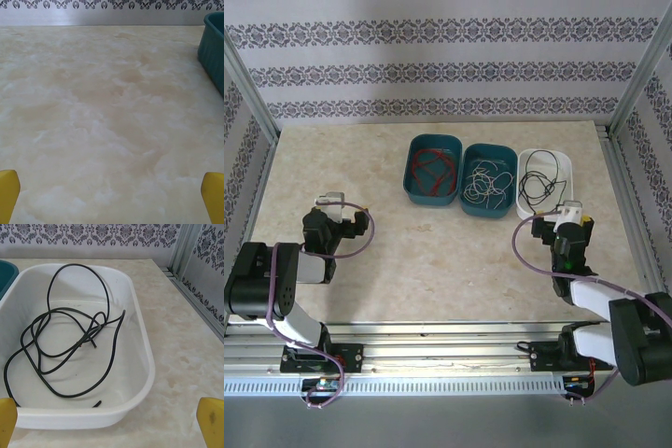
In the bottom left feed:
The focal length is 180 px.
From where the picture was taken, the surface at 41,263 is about 0.437 metres away.
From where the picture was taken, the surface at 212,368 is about 0.253 metres away.
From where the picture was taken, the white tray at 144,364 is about 0.173 metres away.
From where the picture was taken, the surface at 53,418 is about 0.129 metres away.
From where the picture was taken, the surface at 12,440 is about 0.164 metres away.
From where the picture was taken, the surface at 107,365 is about 0.234 metres away.
